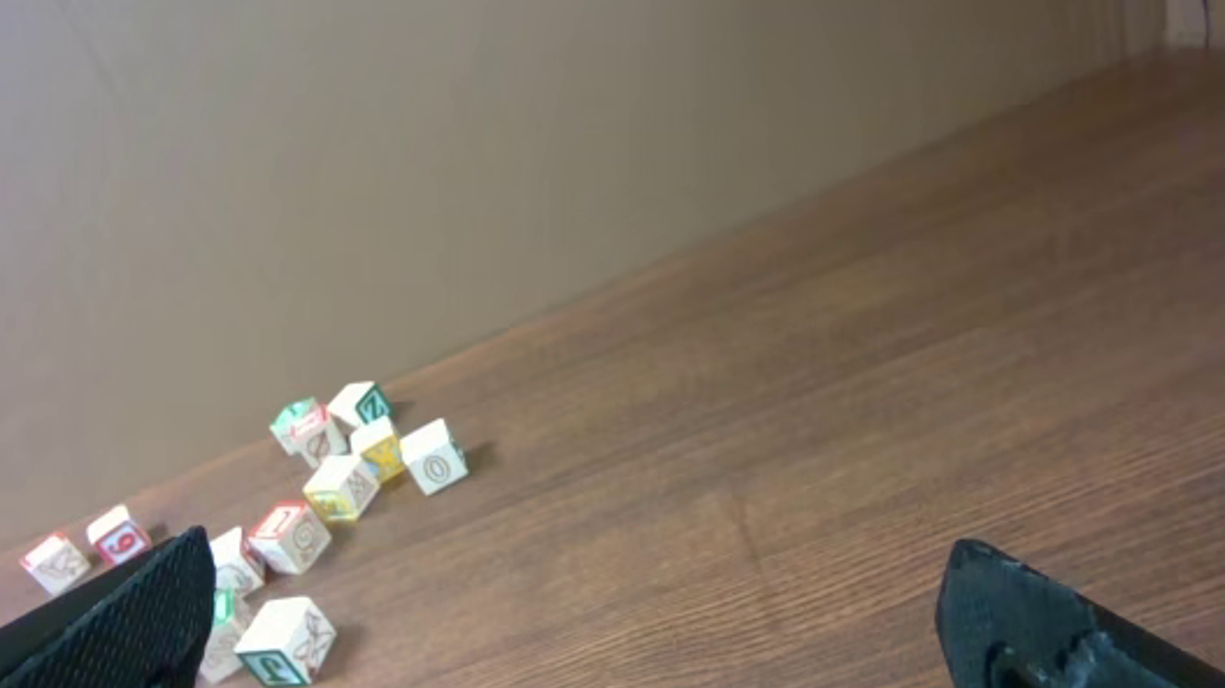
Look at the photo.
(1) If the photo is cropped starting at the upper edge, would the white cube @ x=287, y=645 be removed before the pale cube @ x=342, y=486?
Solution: no
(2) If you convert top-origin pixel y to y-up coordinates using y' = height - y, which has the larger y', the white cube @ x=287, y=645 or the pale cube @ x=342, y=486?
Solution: the pale cube
